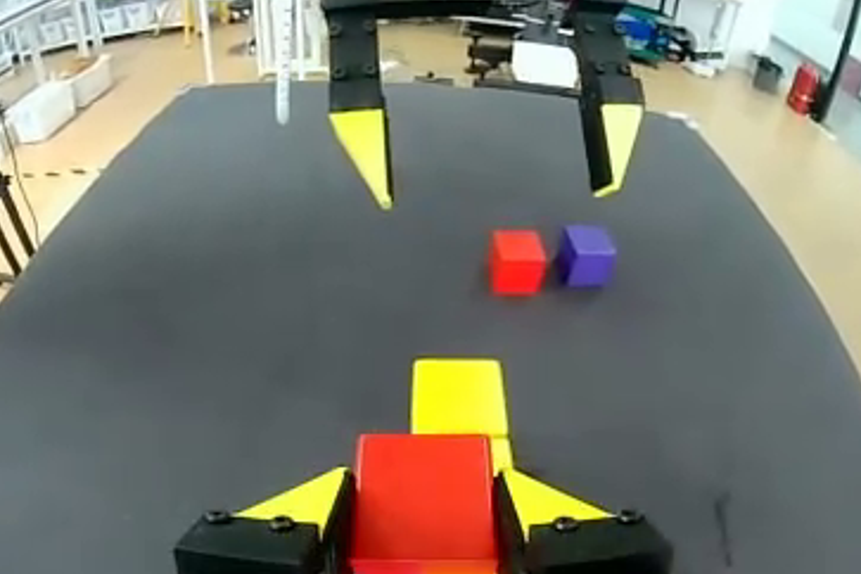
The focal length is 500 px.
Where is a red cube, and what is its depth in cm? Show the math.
Position in the image: (518, 262)
Edges: (519, 231), (519, 295)
Size in pixels = 295 − 231 = 64 px
Actual size ≈ 4.2 cm
Depth = focal length × actual size ÷ size in pixels = 500 × 4.2 ÷ 64 = 32.8 cm
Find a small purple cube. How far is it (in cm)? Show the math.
Position in the image: (587, 252)
Edges: (587, 226), (587, 285)
Size in pixels = 285 − 226 = 59 px
Actual size ≈ 4.1 cm
Depth = focal length × actual size ÷ size in pixels = 500 × 4.1 ÷ 59 = 34.7 cm
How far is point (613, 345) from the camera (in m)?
0.299
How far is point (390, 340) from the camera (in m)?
0.291
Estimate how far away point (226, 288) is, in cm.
31.2
